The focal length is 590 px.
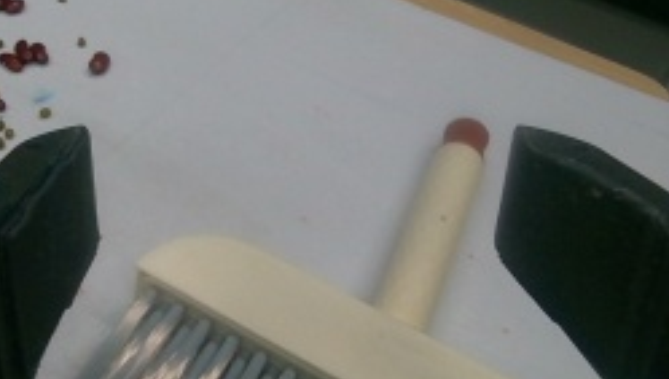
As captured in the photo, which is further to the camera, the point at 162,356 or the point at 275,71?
the point at 275,71

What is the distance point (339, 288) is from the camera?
22.6 centimetres

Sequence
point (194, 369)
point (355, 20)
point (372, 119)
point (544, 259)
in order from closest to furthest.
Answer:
point (544, 259) → point (194, 369) → point (372, 119) → point (355, 20)

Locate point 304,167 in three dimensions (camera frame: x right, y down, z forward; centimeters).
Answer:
(-1.4, -1.0, 27.1)

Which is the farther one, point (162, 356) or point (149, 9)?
point (149, 9)

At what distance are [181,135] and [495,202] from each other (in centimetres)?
15.4

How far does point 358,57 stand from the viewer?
0.363m

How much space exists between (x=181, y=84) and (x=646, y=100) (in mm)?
325

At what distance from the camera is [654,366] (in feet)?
0.256

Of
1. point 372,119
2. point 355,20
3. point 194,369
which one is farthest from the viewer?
point 355,20

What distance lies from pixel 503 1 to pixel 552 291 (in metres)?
1.737

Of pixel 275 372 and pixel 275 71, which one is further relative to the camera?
pixel 275 71

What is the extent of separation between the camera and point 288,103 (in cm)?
30.5

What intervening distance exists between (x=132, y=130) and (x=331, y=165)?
9.3cm

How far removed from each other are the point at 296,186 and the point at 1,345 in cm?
19.9

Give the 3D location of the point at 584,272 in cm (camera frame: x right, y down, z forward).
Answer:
(3.4, 1.1, 8.7)

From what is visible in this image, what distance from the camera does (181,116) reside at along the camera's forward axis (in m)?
0.270

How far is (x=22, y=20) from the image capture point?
0.936ft

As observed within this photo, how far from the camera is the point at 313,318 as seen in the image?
0.194m

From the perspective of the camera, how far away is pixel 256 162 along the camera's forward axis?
0.865ft

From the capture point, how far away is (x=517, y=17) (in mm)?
1697

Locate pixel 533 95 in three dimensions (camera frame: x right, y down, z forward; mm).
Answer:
(125, -61, 391)

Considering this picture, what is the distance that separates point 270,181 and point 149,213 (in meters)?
0.057
